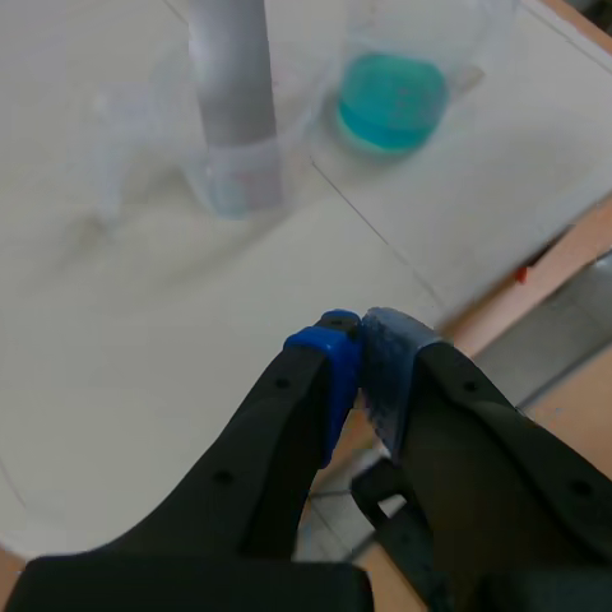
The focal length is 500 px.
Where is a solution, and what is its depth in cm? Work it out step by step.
Location: (389, 102)
Edges: (340, 93), (441, 115)
Size in pixels = √((441 - 340)² + (115 - 93)²) = 103 px
True size ≈ 7.1 cm
Distance from the camera = focal length · true size / size in pixels = 500 · 7.1 / 103 = 34.5 cm
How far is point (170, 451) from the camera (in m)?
0.26
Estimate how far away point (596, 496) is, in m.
0.06
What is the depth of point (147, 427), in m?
0.27
